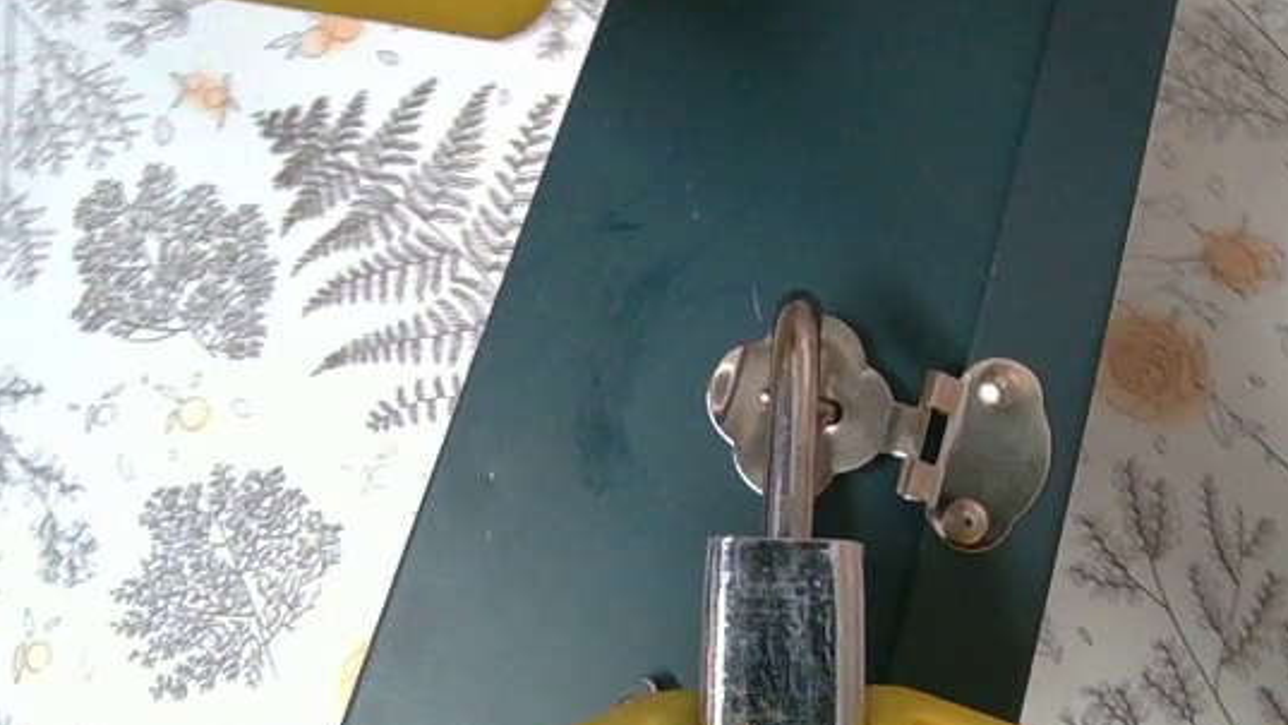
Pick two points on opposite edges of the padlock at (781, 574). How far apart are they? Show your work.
True size ≈ 1.4 cm
Endpoints: (706, 574), (862, 574)
Size in the image = 862 - 706 = 156 px
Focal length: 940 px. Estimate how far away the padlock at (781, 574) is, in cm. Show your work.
Distance from the camera = focal length × true size / size in the image = 940 × 1.4 / 156 = 8.4 cm
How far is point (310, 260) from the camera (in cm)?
26.1
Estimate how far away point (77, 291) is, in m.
0.26
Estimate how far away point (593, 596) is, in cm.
11.2
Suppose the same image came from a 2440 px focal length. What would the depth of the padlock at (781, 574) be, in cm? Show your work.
Distance from the camera = focal length × true size / size in the image = 2440 × 1.4 / 156 = 21.9 cm
